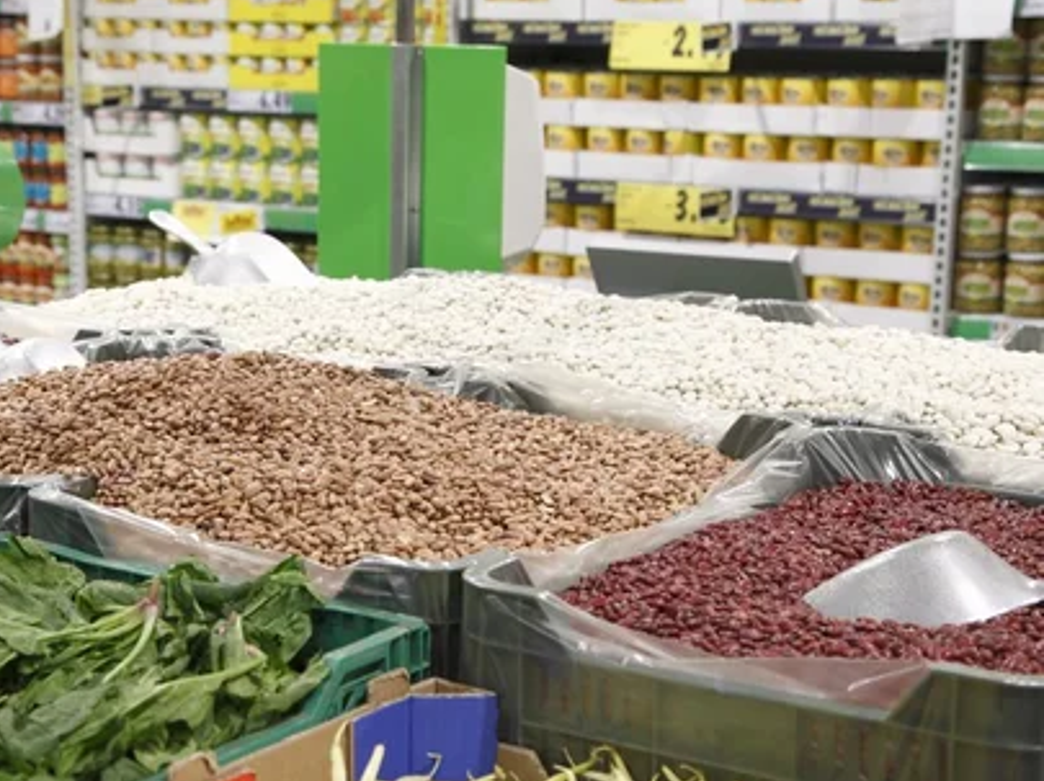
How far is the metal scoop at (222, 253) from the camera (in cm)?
381.6
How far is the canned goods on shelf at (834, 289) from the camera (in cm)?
486.3
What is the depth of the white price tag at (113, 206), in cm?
580.3
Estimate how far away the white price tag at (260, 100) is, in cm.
534.4
